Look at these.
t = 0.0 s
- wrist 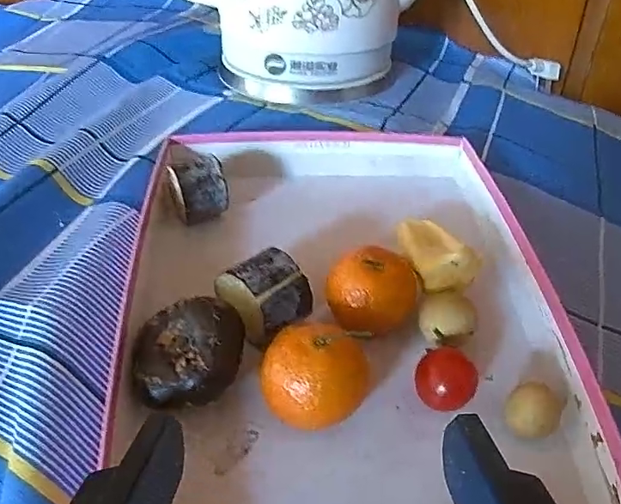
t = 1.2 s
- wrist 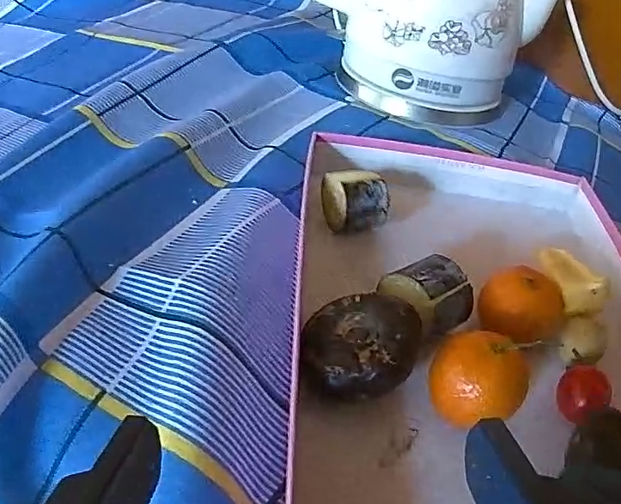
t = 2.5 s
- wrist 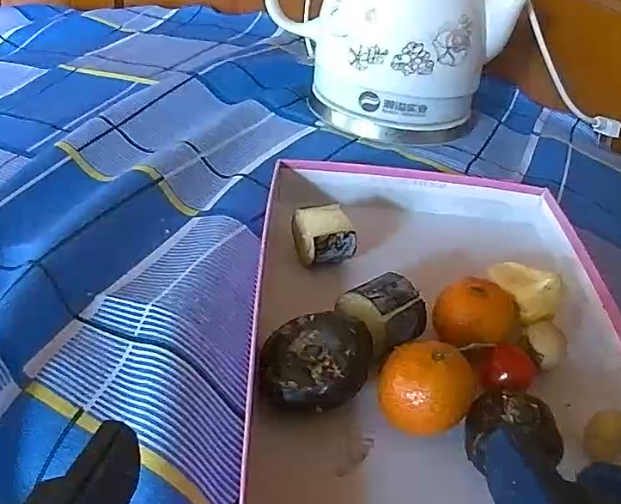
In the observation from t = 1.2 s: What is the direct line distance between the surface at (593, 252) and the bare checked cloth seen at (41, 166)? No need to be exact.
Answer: 35 cm
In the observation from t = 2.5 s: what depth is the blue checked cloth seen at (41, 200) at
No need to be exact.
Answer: 32 cm
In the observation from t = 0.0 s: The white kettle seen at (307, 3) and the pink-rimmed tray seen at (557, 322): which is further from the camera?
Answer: The white kettle
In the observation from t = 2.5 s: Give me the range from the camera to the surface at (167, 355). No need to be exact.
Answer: 22 cm
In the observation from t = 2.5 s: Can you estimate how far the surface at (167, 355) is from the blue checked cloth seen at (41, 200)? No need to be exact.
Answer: 18 cm
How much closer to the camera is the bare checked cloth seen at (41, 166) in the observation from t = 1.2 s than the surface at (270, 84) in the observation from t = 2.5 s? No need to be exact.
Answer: 20 cm
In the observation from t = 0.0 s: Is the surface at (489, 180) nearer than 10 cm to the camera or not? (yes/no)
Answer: No
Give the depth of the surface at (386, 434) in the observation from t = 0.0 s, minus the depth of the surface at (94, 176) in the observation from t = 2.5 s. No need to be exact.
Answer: -15 cm
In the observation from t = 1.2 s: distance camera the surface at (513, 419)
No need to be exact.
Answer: 21 cm
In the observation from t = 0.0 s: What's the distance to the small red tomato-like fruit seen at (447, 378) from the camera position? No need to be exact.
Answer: 20 cm
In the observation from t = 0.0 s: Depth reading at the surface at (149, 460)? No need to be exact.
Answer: 9 cm
